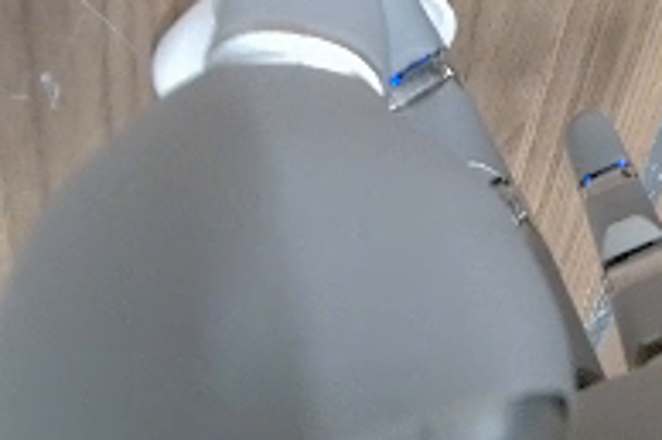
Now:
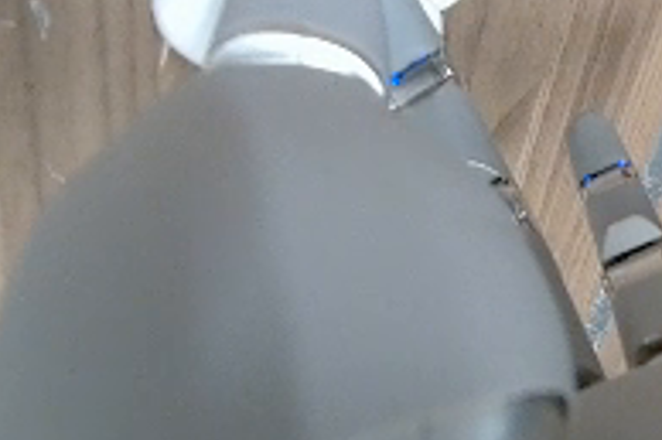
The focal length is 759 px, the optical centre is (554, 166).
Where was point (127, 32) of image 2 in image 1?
[131, 99]
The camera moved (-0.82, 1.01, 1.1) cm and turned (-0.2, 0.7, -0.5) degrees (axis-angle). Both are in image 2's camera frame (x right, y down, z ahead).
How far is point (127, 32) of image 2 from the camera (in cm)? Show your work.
Same point in image 1: (131, 99)
Lens distortion: small, but non-square pixels can throw off triangulation
Depth by eye ≈ 15.7 cm
